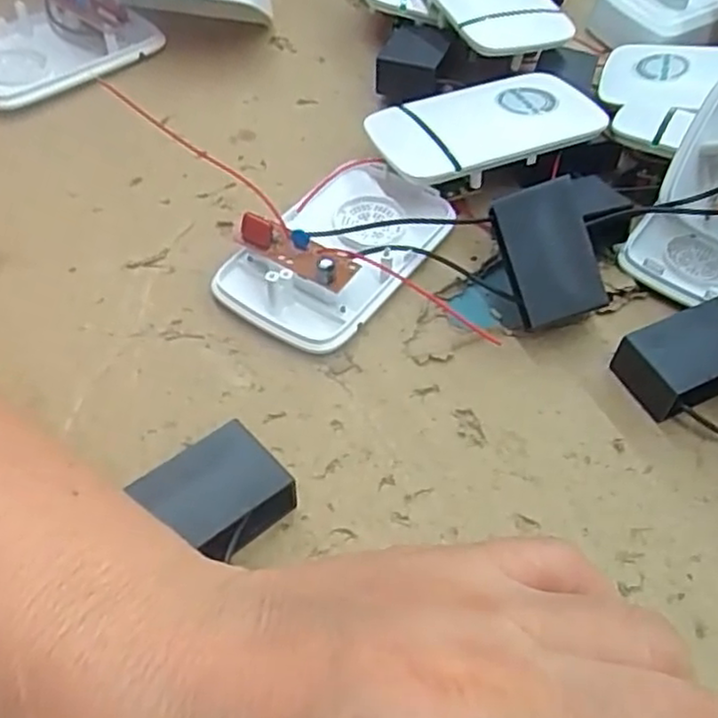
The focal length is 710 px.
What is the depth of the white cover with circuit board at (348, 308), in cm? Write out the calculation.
Edge pixels: (260, 330), (410, 180)
Physical size ≈ 8.1 cm
Apparent size = sqrt((410 - 260)^2 + (330 - 180)^2) = 212 px
Depth = focal length * physical size / apparent size = 710 * 8.1 / 212 = 27.1 cm
